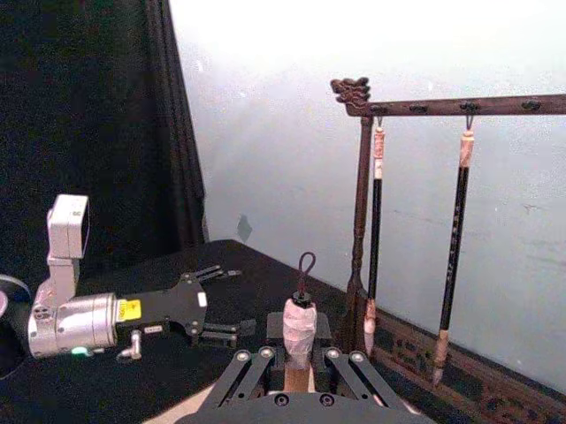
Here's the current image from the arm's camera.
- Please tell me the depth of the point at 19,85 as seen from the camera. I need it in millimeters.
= 732
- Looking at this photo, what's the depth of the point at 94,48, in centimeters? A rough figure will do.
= 81
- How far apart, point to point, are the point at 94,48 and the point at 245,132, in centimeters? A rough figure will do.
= 41
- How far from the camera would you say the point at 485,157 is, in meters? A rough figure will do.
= 0.42
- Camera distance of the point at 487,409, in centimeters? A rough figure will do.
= 32
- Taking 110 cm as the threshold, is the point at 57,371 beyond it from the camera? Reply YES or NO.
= NO
